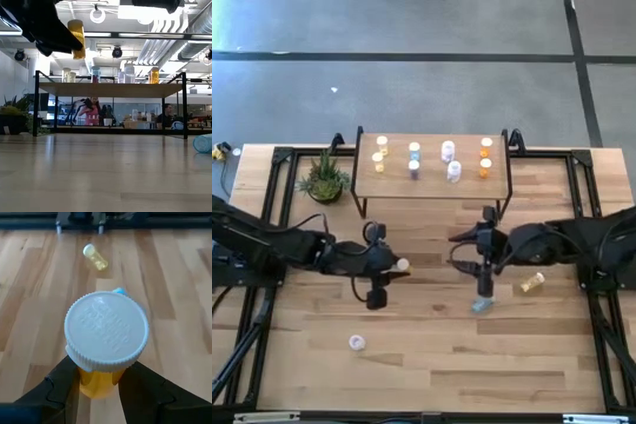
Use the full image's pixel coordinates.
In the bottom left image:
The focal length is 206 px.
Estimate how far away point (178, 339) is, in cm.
30.9
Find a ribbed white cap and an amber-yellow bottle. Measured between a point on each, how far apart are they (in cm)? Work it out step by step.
Ribbed white cap: pixel (106, 330), depth ≈ 6.5 cm
Amber-yellow bottle: pixel (100, 379), depth ≈ 8.3 cm
Offset in the image plane ≈ 2.0 cm
Depth offset = 8.3 − 6.5 = 1.8 cm
Straight-line distance = √(offset in the image plane² + depth offset²) = √(2.0² + 1.8²) = 2.7 cm
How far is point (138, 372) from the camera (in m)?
0.081
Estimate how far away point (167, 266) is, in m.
0.424
